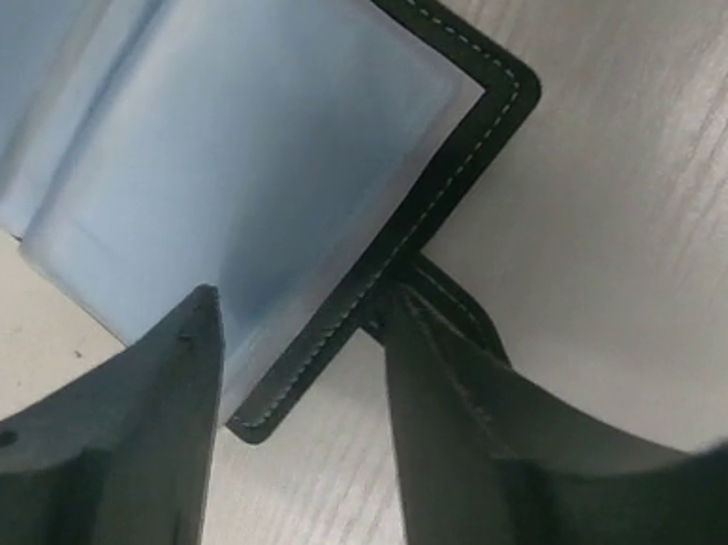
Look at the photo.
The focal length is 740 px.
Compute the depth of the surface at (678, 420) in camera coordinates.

148 mm

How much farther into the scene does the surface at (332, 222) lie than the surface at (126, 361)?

39 mm

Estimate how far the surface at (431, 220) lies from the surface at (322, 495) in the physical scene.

74 mm

